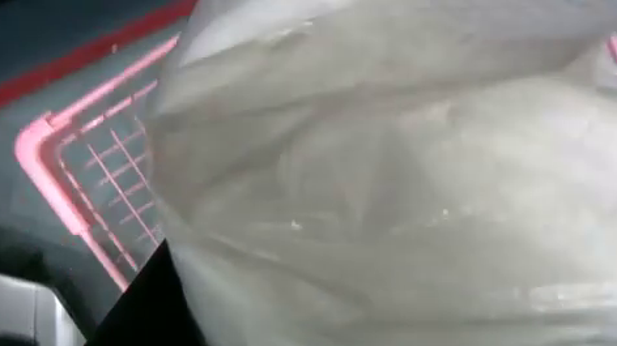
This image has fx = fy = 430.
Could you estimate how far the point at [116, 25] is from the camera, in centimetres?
85.6 cm
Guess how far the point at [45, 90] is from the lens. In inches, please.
36.5 in
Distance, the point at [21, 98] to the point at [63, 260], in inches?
13.8 in
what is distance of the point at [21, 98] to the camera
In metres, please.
0.901 m
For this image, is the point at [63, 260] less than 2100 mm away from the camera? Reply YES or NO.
YES
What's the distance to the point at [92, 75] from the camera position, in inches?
37.6 in
